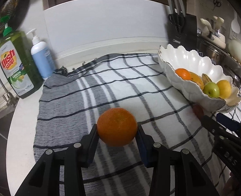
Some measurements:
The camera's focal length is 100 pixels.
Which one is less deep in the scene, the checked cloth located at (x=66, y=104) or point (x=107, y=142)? That would be point (x=107, y=142).
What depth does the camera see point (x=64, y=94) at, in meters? 0.215 m, roughly.
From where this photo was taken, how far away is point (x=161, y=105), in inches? It's roughly 7.4 in from the lens.
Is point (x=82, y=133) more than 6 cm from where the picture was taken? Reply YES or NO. YES.
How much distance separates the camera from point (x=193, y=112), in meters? 0.171 m from the camera.
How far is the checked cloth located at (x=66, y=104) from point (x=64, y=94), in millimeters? 38 mm or so.
